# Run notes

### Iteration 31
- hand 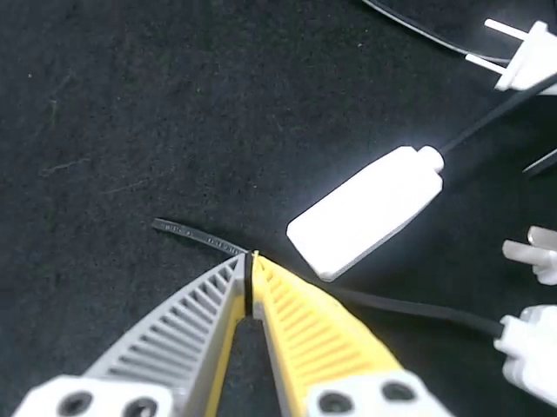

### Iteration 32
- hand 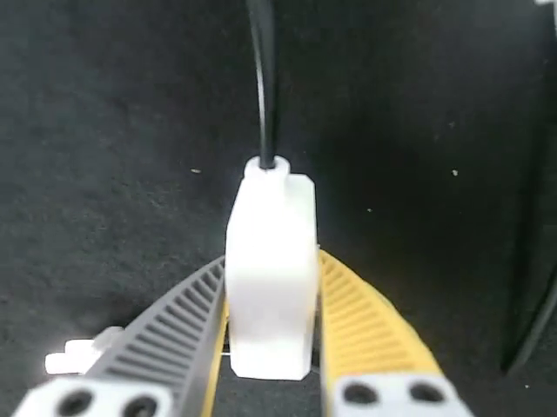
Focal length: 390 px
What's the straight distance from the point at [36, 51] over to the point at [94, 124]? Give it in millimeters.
27
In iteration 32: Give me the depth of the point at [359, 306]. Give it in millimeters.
101
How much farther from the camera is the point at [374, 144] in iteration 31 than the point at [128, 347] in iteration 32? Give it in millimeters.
69
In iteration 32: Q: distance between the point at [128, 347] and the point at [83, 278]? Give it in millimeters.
72
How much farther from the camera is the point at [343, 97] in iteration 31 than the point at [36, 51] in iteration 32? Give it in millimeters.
38
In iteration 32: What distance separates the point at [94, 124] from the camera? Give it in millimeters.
129
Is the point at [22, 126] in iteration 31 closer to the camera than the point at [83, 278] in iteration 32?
no
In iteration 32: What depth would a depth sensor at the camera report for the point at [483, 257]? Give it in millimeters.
132
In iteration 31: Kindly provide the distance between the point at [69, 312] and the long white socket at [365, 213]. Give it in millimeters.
115
